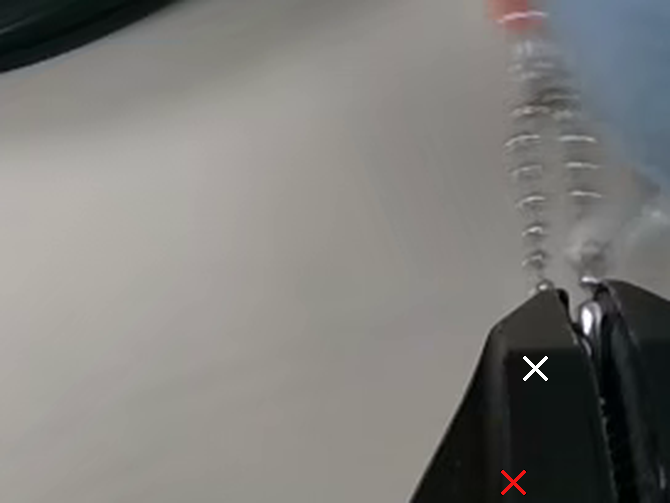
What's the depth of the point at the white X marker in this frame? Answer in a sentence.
In camera coordinates, the point at the white X marker has a depth of 3 inches.
